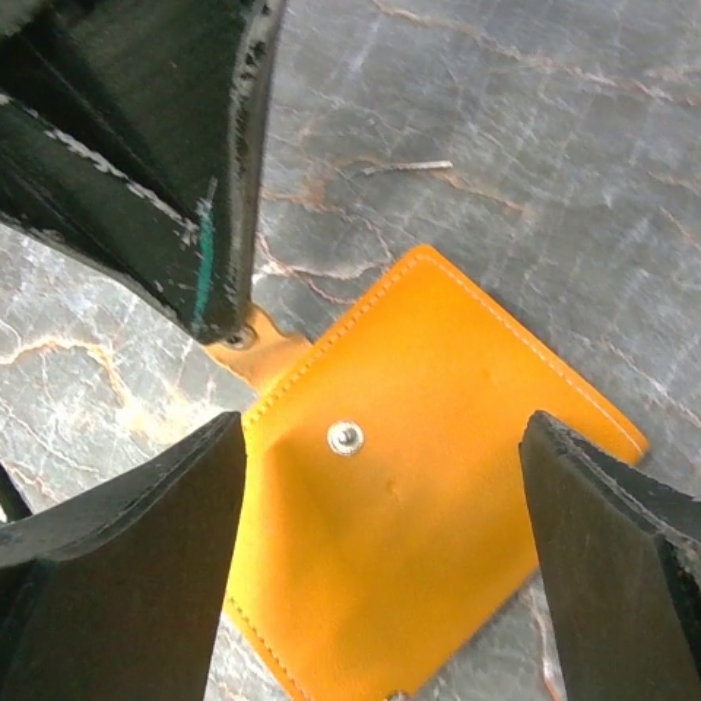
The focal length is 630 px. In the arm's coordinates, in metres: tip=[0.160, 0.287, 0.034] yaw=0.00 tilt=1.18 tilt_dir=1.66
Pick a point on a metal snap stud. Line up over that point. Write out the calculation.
Metal snap stud: at (343, 431)
Spot straight below the gripper: (396, 433)
Offset right in the image ≈ -0.014 m
Offset up in the image ≈ 0.001 m
Image right, in the arm's axes = (cos(yaw), sin(yaw)) = (cos(0.00), sin(0.00)) = (1.000, 0.000)
Image up, in the arm's axes = (-sin(yaw), cos(yaw)) = (0.000, 1.000)
Move = offset right × image right + offset up × image up = -0.014 × (1.000, 0.000) + 0.001 × (0.000, 1.000) = (-0.014, 0.001) m
New position = tip + move = (0.160, 0.287) + (-0.014, 0.001) = (0.146, 0.288) m
Length of the move = √((-0.014)² + 0.001²) = 0.014 m
Lined up before moving (within 0.02 m)? 0.014 < 0.02, so yes
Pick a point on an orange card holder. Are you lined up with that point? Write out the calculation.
Orange card holder: at (386, 551)
Spot straight below the gripper: (396, 433)
Offset right in the image ≈ -0.004 m
Offset up in the image ≈ -0.030 m
Image right, in the arm's axes = (cos(yaw), sin(yaw)) = (cos(0.00), sin(0.00)) = (1.000, 0.000)
Image up, in the arm's axes = (-sin(yaw), cos(yaw)) = (0.000, 1.000)
Move = offset right × image right + offset up × image up = -0.004 × (1.000, 0.000) + (-0.030) × (0.000, 1.000) = (-0.004, -0.030) m
New position = tip + move = (0.160, 0.287) + (-0.004, -0.030) = (0.156, 0.257) m
Length of the move = √((-0.004)² + (-0.030)²) = 0.030 m
Lined up (within 0.02 m)? 0.030 ≥ 0.02, so no
